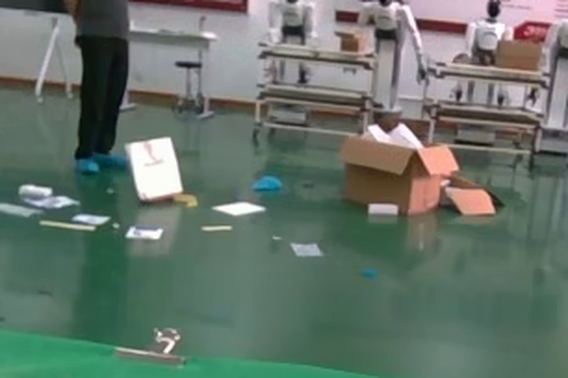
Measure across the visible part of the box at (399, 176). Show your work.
Real size ≈ 55.3 cm
Opposite edges: (345, 170), (441, 182)
Size in the image = √((441 - 345)² + (182 - 170)²) = 97 px
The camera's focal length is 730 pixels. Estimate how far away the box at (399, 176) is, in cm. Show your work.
Depth = focal length × real size / size in the image = 730 × 55.3 / 97 = 416.2 cm
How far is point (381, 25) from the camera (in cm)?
565.5
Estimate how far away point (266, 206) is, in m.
4.105
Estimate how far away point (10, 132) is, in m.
4.922
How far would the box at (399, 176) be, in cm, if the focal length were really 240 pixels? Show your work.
Depth = focal length × real size / size in the image = 240 × 55.3 / 97 = 136.8 cm
